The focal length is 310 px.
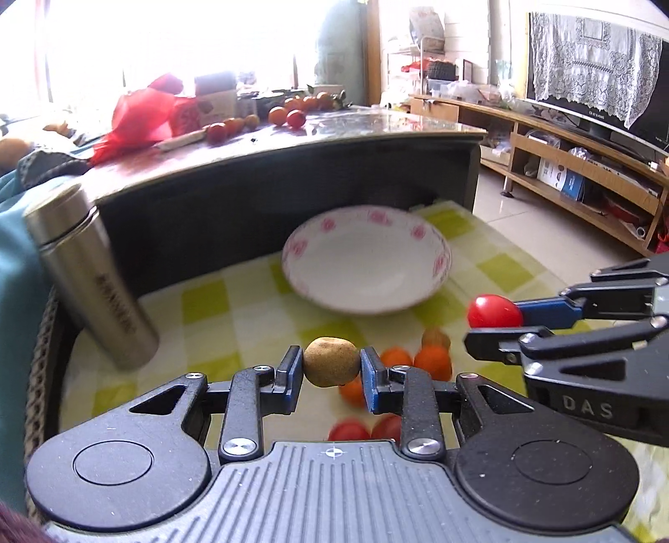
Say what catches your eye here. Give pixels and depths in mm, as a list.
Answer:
- small tan-brown round fruit (331, 361): 138 mm
- dark table (293, 180): 345 mm
- yellow-green checked cloth (201, 309): 326 mm
- red tomato (494, 311): 159 mm
- steel flask (90, 276): 199 mm

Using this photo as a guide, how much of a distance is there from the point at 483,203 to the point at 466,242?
0.995 m

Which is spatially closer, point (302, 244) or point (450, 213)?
point (302, 244)

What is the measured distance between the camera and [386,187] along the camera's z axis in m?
0.411

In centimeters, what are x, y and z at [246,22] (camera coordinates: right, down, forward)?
(-70.6, -211.7, 181.0)

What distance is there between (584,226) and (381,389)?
1.438m

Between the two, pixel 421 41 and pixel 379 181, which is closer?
pixel 379 181

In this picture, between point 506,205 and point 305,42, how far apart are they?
221.3 centimetres

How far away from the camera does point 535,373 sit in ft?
0.290

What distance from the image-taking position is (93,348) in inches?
11.18

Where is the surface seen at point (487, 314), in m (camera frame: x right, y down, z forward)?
(0.087, 0.018, 0.160)

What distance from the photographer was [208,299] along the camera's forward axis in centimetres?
33.8

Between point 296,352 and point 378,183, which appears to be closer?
point 296,352

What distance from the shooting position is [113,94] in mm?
1689

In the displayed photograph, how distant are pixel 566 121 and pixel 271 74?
223.6cm

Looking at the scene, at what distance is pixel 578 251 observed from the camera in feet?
2.882

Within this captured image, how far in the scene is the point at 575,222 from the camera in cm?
104.1

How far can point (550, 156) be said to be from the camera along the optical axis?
3.106ft
